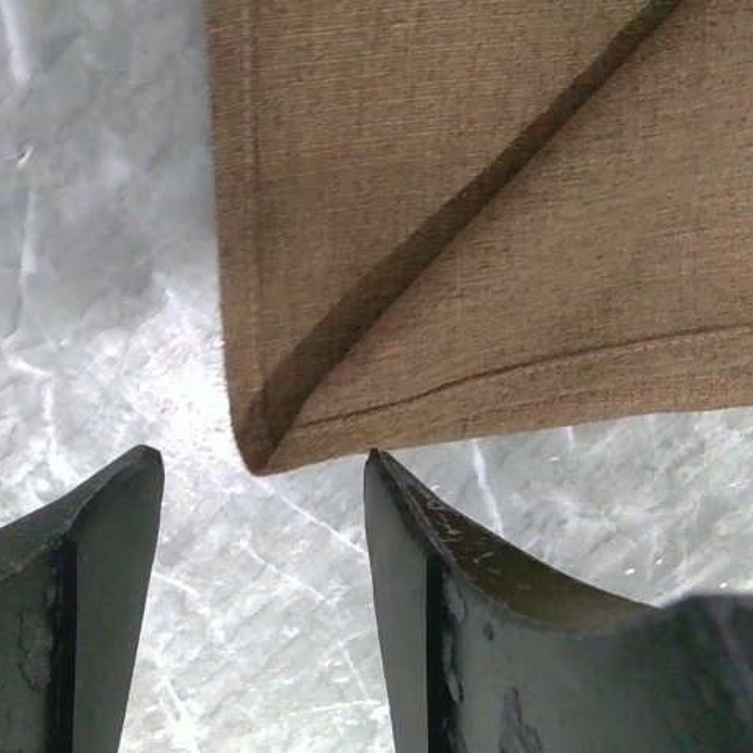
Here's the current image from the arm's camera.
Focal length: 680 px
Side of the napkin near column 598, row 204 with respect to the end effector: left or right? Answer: right
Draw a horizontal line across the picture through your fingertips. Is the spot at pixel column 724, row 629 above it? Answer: no
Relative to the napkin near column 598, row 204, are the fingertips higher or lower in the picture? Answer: lower
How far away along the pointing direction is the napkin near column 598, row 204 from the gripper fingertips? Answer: 58 millimeters
